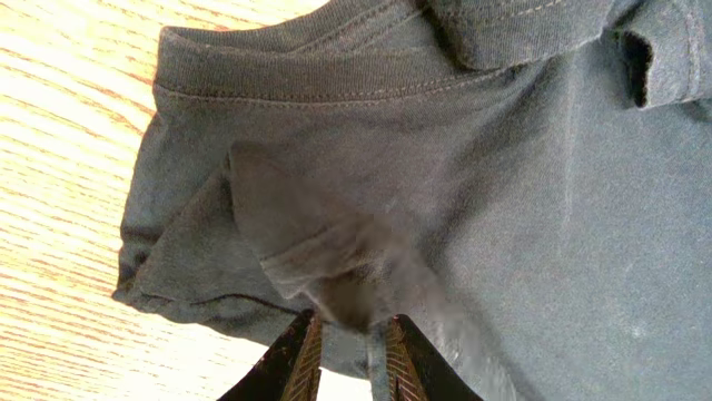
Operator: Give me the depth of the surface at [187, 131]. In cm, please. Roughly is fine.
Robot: 12 cm
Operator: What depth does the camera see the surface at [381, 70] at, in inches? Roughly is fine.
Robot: 5 in
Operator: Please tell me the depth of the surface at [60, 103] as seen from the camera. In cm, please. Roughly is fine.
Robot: 12 cm
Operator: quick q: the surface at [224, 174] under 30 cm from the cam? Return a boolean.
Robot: true
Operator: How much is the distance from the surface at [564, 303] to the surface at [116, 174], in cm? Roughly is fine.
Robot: 18 cm
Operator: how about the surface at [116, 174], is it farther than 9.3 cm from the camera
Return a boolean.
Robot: true
